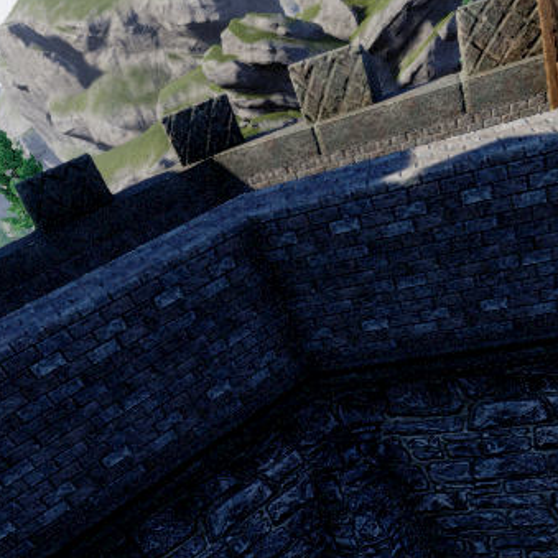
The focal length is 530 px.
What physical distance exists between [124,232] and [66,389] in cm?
469

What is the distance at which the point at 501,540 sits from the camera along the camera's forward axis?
951 centimetres

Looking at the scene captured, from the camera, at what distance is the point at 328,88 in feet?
32.9

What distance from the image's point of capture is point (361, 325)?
7232mm

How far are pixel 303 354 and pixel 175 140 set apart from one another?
5403 mm

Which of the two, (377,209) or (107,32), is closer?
(377,209)

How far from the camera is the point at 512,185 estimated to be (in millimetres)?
5849

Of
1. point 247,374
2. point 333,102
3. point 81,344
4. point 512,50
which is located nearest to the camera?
point 81,344

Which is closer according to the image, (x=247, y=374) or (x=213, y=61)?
(x=247, y=374)

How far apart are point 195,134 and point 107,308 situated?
5.54 meters

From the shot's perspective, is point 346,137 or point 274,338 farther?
point 346,137

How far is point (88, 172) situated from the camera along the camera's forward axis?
10.0 meters

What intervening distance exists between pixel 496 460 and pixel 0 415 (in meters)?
7.45

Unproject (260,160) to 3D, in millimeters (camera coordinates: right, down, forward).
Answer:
(-307, -2252, 10692)

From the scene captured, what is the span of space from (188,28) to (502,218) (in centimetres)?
8365

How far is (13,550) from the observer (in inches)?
246

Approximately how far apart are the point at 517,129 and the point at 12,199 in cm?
3993

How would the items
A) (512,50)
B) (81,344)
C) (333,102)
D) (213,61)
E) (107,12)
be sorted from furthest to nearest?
(107,12), (213,61), (333,102), (512,50), (81,344)

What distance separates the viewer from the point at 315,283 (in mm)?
7083

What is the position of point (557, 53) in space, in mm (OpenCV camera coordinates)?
(4407, -3509, 8414)

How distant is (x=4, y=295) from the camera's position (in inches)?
376

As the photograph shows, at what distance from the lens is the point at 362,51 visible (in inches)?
381

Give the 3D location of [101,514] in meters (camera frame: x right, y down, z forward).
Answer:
(-2.26, 3.03, 6.65)
